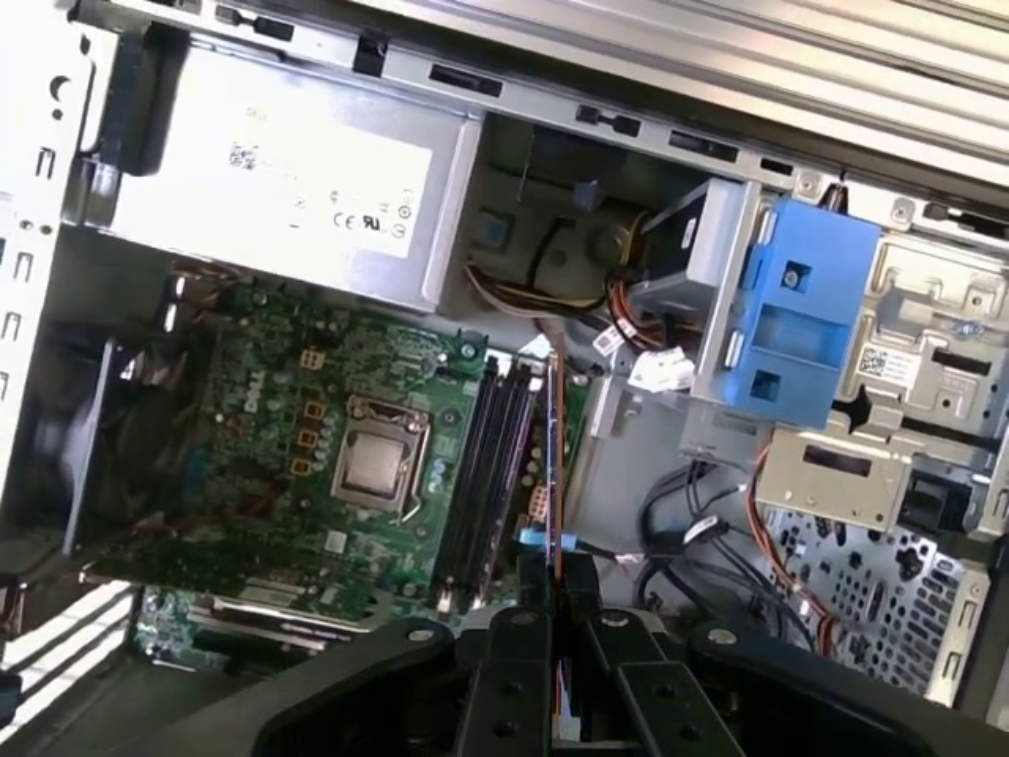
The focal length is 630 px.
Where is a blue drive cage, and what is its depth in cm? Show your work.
Pixel: (804, 276)
Opposite edges: (765, 417), (825, 211)
Span in pixels = √((825 − 765)² + (417 − 211)²) = 215 px
Physical span ≈ 8.1 cm
Distance = focal length × physical span ÷ span in pixels = 630 × 8.1 ÷ 215 = 23.7 cm
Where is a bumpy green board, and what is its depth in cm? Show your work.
Pixel: (257, 532)
Opposite edges: (257, 601), (325, 305)
Span in pixels = √((325 − 257)² + (601 − 305)²) = 304 px
Physical span ≈ 17.5 cm
Distance = focal length × physical span ÷ span in pixels = 630 × 17.5 ÷ 304 = 36.3 cm
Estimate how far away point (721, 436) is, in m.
0.354
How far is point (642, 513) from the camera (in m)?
0.410
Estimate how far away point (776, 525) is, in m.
0.415
